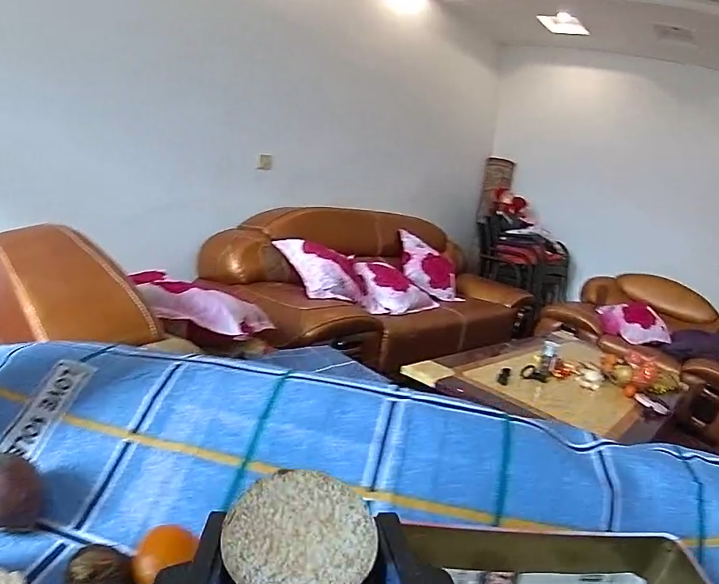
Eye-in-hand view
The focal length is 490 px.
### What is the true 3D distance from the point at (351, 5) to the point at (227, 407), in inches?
Approximately 129.6 inches.

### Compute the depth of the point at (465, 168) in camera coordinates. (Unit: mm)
Somewhere near 4122 millimetres.

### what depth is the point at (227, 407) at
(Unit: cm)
That's 30.2 centimetres.

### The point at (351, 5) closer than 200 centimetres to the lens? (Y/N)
N

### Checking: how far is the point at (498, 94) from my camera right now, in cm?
Depth: 434.9 centimetres.

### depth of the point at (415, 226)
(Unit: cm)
337.1 centimetres.

